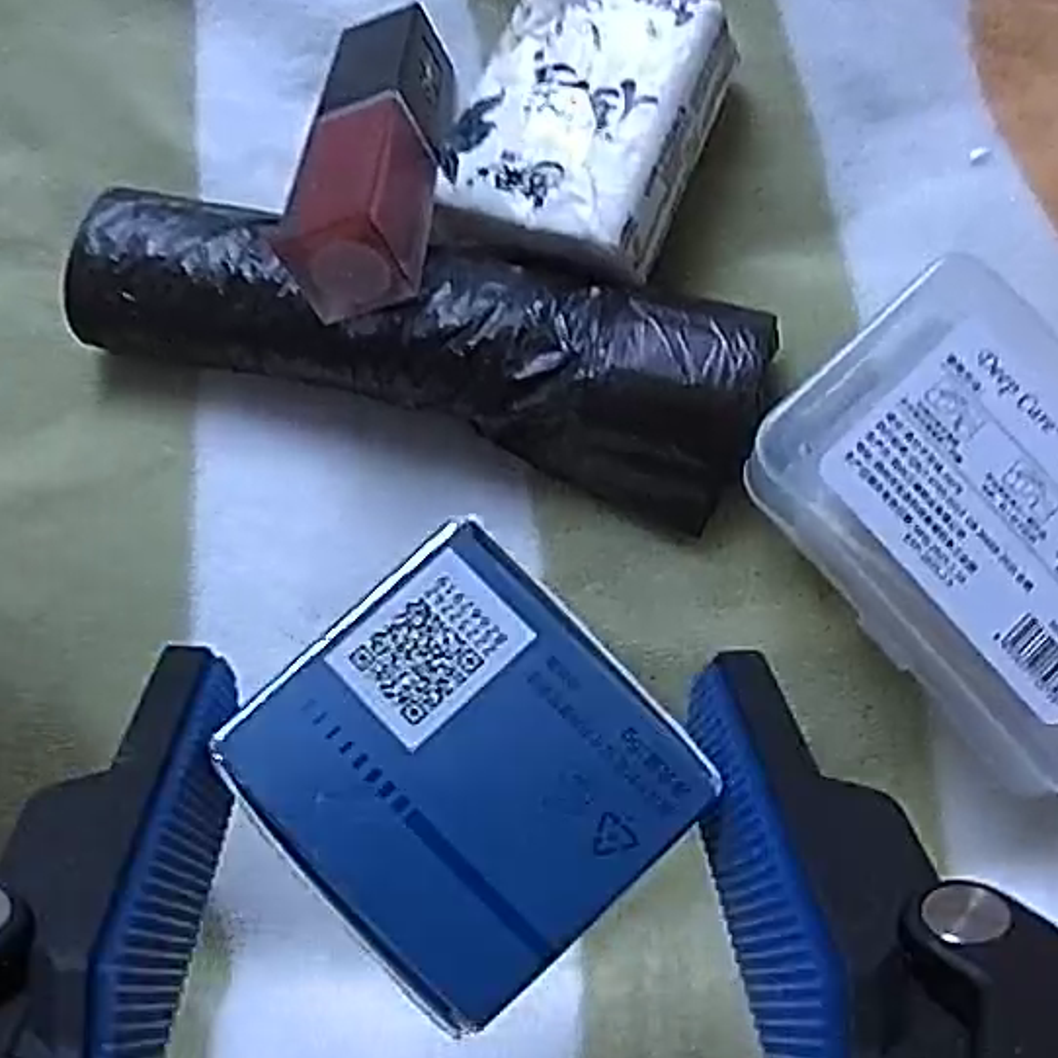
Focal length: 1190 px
Q1. To keep a tool well away from the square-section lip gloss tube, on which side of the soft white tissue pack should it wait, right or left in the image?
A1. right

Q2. In a swap of the soft white tissue pack and the square-section lip gloss tube, is the soft white tissue pack's trip across the image toward the left or right?
A2. left

